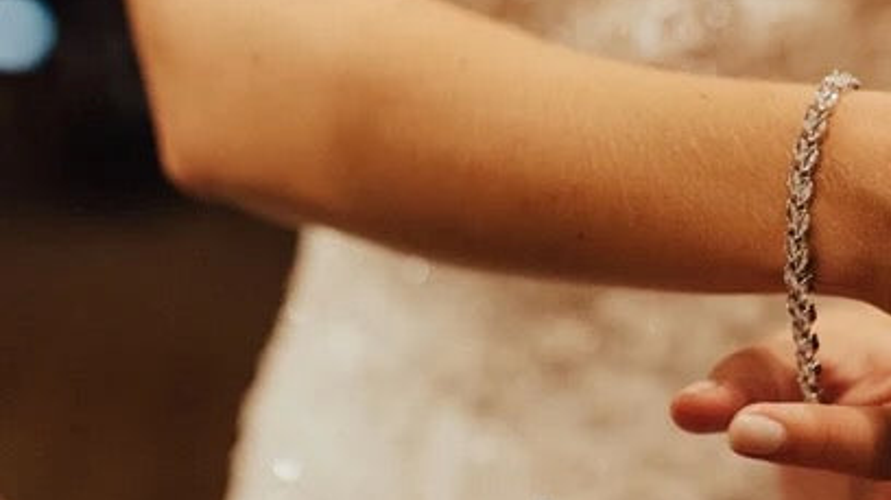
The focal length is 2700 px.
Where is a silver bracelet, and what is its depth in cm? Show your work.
Position in the image: (800, 230)
Edge pixels: (804, 400), (830, 73)
Size in the image = sqrt((830 - 804)^2 + (400 - 73)^2) = 328 px
Physical size: about 7.3 cm
Depth = focal length * physical size / size in the image = 2700 * 7.3 / 328 = 60.1 cm
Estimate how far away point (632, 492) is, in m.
0.85
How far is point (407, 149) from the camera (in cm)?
63.7
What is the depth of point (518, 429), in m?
0.86
